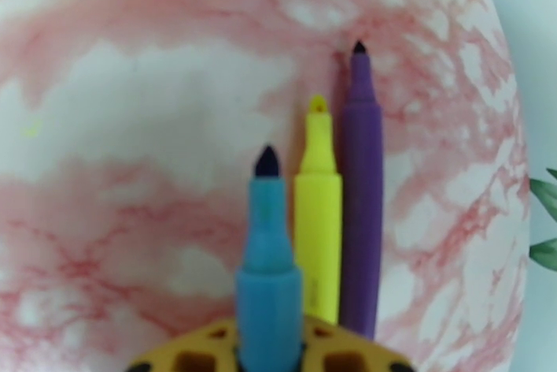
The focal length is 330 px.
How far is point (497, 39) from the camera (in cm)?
18.6
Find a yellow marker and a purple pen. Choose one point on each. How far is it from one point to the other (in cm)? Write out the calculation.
Yellow marker: at (319, 180), depth ≈ 9.8 cm
Purple pen: at (363, 143), depth ≈ 10.7 cm
Offset in the image plane ≈ 2.0 cm
Depth offset = 10.7 - 9.8 = 0.9 cm
Distance = √(offset in the image plane² + depth offset²) = √(2.0² + 0.9²) = 2.2 cm
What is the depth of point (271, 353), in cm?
6.0
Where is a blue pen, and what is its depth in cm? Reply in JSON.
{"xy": [268, 309], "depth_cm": 6.0}
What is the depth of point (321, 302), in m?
0.097
